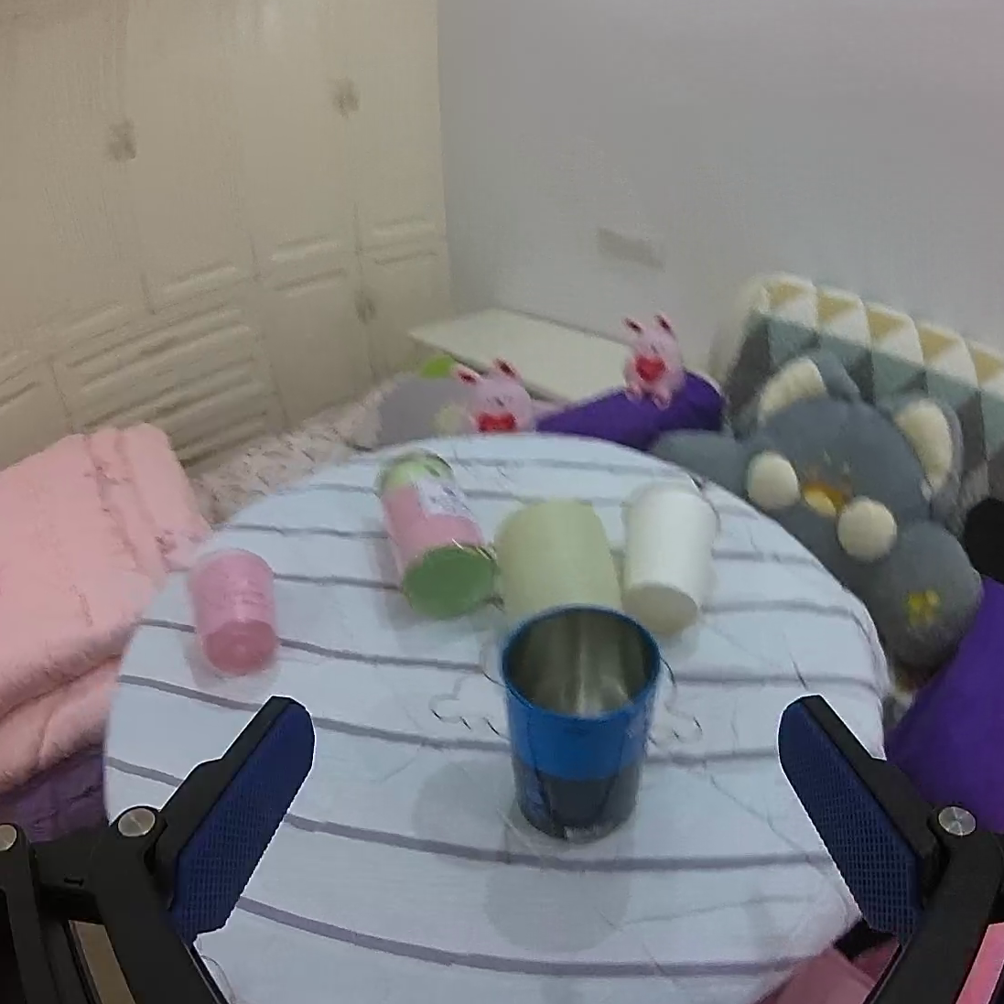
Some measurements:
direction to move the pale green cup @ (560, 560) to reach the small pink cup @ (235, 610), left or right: left
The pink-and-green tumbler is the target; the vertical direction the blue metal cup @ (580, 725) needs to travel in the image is up.
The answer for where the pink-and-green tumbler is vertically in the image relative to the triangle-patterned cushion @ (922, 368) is down.
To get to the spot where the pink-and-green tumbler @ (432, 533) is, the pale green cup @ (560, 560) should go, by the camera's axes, 83 millimeters left, 17 millimeters up and 27 millimeters forward.
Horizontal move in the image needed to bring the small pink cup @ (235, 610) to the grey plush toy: right.
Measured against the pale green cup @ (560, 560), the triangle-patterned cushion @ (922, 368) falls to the right in the image.
